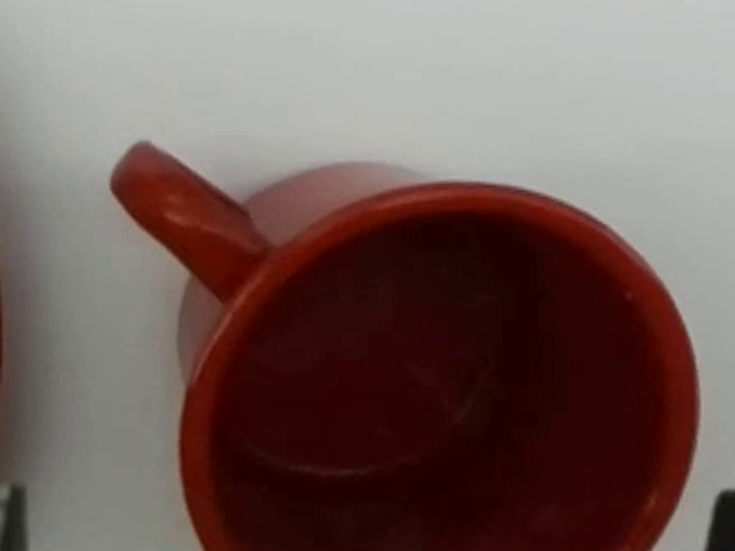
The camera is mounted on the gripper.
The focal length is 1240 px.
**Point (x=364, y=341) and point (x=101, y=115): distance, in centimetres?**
Looks like 8.0 centimetres.

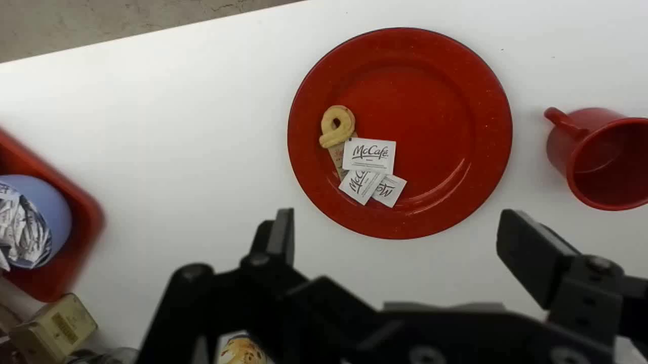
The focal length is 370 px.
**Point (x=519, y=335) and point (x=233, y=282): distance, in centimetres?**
Looks like 7.7 centimetres.

